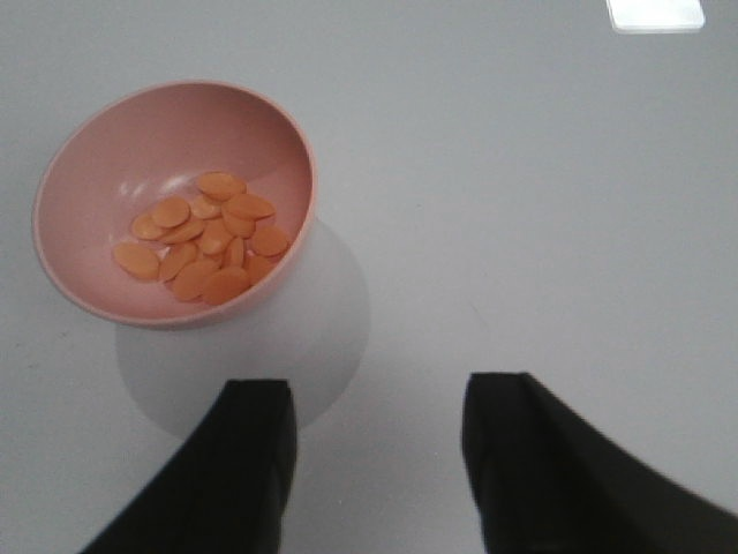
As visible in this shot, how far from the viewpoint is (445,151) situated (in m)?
0.345

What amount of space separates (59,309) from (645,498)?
0.314m

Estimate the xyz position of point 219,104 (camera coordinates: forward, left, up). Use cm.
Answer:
(30.9, 7.9, 8.6)

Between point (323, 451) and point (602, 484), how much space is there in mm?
219

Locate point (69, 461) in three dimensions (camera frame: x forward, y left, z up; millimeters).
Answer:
(280, 145, -97)

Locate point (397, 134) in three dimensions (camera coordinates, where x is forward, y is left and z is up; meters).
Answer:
(0.352, -0.019, 0.080)

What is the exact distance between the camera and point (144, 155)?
316mm

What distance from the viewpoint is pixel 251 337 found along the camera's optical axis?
301mm

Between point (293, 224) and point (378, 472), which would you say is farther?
point (293, 224)

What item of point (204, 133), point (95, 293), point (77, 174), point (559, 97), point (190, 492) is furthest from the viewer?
point (559, 97)

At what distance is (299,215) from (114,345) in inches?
4.69

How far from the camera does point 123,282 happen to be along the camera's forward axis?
29.7 centimetres

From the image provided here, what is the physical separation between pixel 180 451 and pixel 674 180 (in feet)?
1.075

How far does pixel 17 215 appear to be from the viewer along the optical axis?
33.9cm

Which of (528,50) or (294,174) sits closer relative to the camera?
(294,174)

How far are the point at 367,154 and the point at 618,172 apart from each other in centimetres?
14.9

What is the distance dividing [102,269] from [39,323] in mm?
54

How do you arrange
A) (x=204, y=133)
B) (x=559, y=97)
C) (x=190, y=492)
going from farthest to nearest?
(x=559, y=97)
(x=204, y=133)
(x=190, y=492)

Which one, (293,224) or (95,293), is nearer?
(95,293)

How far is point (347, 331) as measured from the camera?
301 millimetres

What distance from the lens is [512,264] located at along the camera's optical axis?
12.31 inches

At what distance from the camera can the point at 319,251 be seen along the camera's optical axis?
0.320 meters

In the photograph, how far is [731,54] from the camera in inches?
14.60
